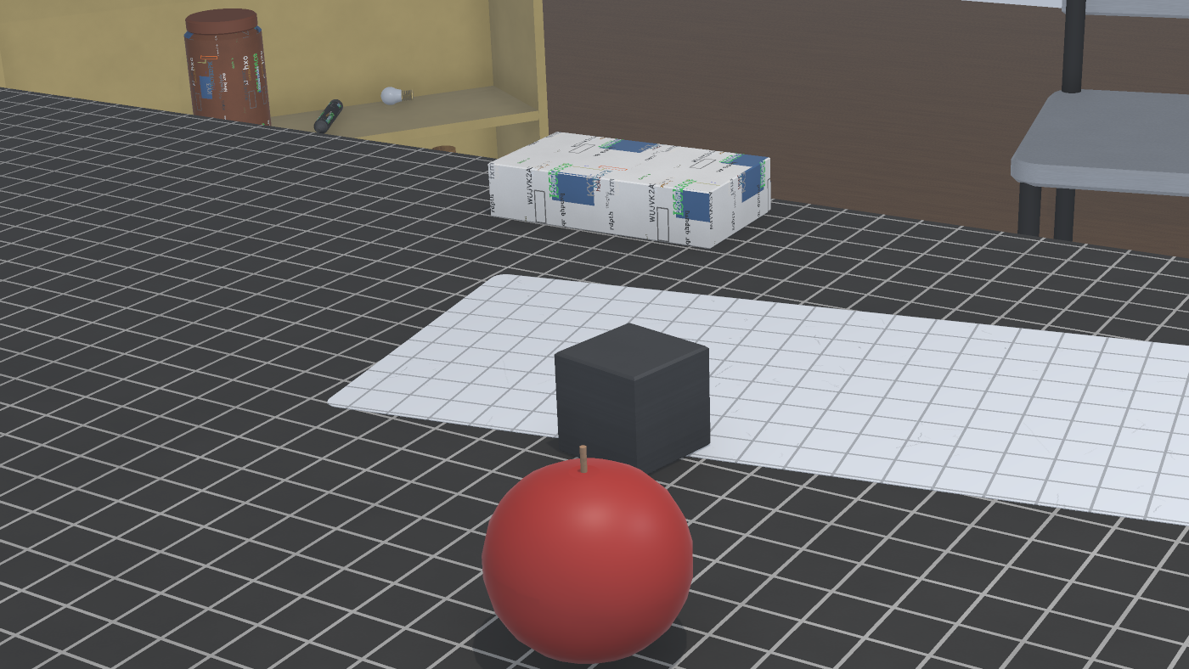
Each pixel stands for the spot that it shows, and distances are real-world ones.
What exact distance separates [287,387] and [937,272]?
15.31 inches

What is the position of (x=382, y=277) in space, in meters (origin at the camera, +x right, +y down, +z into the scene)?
(-0.128, -0.035, 1.134)

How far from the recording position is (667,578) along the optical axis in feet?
2.239

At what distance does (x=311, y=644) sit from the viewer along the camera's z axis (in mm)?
731

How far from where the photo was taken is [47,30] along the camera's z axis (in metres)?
2.178

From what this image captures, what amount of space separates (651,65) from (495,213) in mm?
3843

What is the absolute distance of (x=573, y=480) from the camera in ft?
2.264

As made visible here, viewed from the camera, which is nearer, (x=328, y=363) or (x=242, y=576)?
(x=242, y=576)

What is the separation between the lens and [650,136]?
14.284 feet

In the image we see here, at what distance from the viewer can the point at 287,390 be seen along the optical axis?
972 millimetres

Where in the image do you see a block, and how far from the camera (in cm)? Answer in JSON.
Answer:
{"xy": [633, 397], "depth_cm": 84.0}

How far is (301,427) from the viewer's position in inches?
36.52

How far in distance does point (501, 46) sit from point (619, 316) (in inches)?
54.17

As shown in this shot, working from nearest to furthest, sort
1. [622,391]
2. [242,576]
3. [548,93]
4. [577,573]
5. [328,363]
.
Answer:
[577,573], [242,576], [622,391], [328,363], [548,93]

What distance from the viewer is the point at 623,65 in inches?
198.07

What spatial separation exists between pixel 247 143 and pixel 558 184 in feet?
1.115

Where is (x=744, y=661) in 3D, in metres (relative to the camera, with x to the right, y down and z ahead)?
(0.057, 0.124, 0.707)

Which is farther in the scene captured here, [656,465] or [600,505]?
[656,465]
